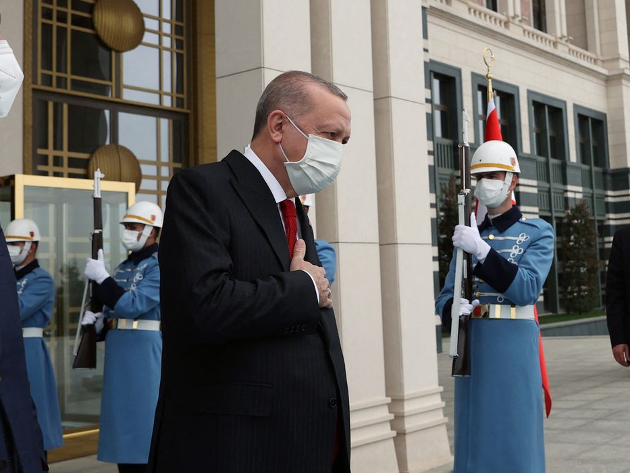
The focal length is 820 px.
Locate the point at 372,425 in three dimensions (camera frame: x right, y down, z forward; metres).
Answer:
(0.45, 1.49, 6.43)

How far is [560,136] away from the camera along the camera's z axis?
106 ft

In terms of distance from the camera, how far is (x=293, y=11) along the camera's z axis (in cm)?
605

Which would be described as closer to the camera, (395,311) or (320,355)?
(320,355)

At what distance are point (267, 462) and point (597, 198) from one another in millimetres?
34572

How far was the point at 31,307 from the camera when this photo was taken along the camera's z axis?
21.7 feet

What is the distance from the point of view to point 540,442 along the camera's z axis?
4.21 meters

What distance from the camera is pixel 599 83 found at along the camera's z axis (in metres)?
34.2

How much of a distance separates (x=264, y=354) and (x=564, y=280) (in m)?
30.6

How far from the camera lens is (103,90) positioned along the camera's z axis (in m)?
9.55

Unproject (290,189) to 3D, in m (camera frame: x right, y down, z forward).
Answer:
(-0.07, -0.15, 2.56)

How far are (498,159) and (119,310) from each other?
2828mm

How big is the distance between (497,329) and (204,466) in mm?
2551

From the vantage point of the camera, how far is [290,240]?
2.51 meters

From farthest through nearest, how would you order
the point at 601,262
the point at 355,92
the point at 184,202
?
the point at 601,262
the point at 355,92
the point at 184,202

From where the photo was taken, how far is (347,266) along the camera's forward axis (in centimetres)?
638

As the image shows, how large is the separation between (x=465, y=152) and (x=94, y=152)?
576 centimetres

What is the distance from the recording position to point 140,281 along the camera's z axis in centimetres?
580

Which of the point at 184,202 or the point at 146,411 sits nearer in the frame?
the point at 184,202

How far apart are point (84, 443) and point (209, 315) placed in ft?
23.5

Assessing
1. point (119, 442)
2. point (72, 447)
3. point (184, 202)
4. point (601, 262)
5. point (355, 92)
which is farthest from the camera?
point (601, 262)

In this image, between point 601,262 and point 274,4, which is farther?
point 601,262

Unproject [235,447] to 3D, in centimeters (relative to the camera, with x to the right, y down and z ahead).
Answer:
(-21, 56, 217)
